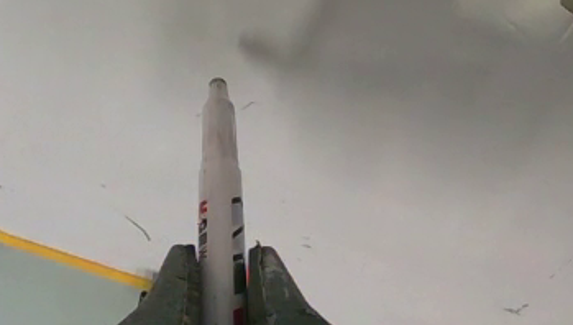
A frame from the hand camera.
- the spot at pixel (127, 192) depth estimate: 10 inches.
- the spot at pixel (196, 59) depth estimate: 8 inches.
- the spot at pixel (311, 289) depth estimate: 10 inches.
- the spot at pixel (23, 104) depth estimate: 9 inches.
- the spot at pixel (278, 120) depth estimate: 8 inches.
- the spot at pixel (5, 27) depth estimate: 8 inches.
